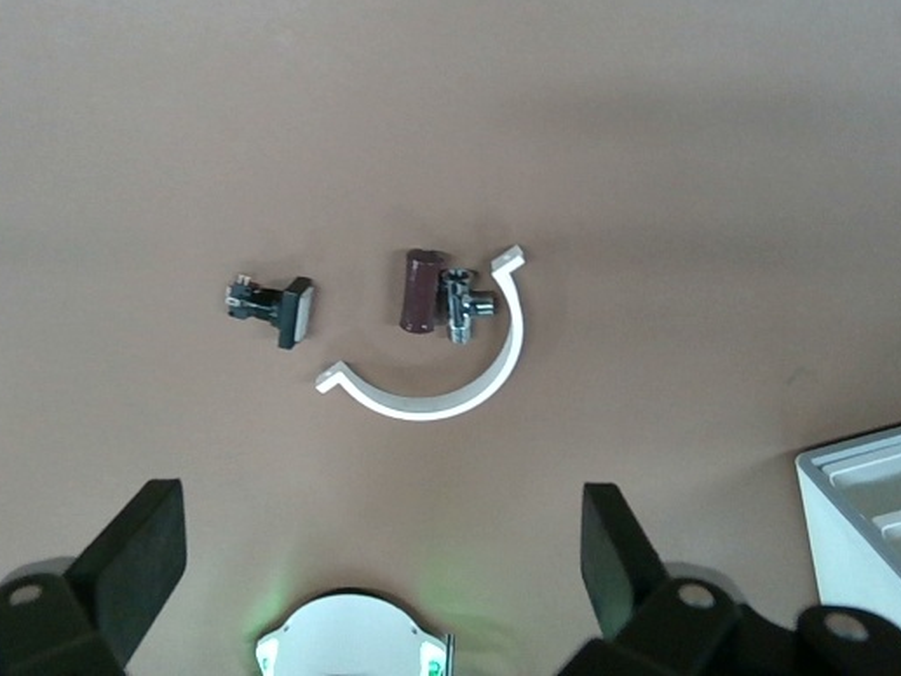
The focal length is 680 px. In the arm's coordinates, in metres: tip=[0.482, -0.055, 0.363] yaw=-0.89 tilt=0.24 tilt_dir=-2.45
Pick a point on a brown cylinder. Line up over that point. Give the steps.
Brown cylinder: pixel (426, 265)
Where the gripper would land: (409, 192)
Offset right in the image ≈ 0.011 m
Offset up in the image ≈ -0.051 m
Image right, in the arm's axes = (cos(yaw), sin(yaw)) = (cos(-0.89), sin(-0.89)) = (0.629, -0.777)
Image up, in the arm's axes = (-sin(yaw), cos(yaw)) = (0.777, 0.629)
Move = offset right × image right + offset up × image up = 0.011 × (0.629, -0.777) + (-0.051) × (0.777, 0.629) = (-0.033, -0.041) m
New position = tip + move = (0.482, -0.055) + (-0.033, -0.041) = (0.449, -0.096) m
Length of the move = √((-0.033)² + (-0.041)²) = 0.053 m
Lined up before moving (within 0.02 m)? 0.053 ≥ 0.02, so no
